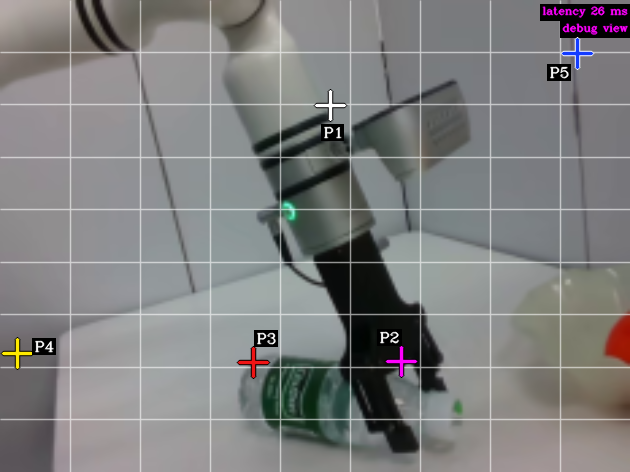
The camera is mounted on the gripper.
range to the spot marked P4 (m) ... 0.851
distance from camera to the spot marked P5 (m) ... 0.651
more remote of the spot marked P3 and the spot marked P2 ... spot marked P3
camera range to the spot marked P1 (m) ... 0.981
